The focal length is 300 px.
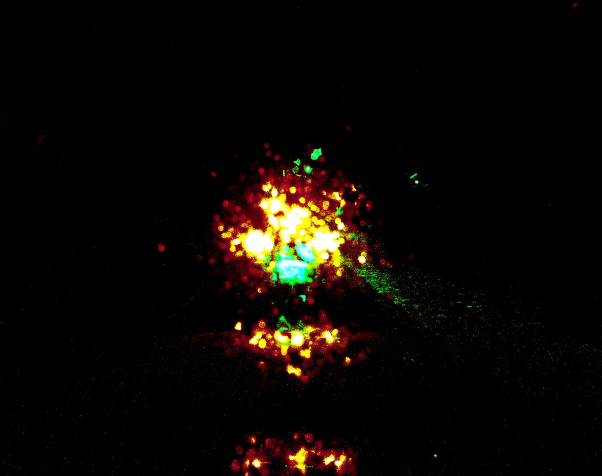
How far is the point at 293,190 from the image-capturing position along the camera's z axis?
50.3 meters

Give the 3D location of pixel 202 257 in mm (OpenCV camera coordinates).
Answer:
(-3743, 759, 11184)

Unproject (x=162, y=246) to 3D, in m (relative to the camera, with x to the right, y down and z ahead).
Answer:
(-7.06, 0.42, 14.77)

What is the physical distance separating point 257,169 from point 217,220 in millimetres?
11303

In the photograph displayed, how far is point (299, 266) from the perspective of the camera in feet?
19.1

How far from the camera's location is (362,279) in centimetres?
676

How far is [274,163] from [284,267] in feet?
154

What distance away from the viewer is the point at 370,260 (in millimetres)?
8931

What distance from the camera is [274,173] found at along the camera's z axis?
50570 mm

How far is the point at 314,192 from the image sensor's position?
163 feet

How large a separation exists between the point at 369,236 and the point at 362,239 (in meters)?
1.20

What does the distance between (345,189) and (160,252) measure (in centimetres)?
1884

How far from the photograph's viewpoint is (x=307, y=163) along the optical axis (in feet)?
162

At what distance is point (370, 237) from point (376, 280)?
6.60 m

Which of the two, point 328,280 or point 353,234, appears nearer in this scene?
point 328,280

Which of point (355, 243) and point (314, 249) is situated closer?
point (314, 249)

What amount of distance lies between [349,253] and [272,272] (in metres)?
5.38

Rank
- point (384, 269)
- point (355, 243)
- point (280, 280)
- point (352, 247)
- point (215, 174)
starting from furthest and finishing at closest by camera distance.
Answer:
point (215, 174) → point (355, 243) → point (352, 247) → point (384, 269) → point (280, 280)

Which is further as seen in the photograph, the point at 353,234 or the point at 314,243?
the point at 353,234

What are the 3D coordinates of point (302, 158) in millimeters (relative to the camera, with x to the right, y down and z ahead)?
(226, -13660, 51140)

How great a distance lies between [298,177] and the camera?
50020 mm

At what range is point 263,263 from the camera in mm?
5881

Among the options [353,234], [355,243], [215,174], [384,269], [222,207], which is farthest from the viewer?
[215,174]
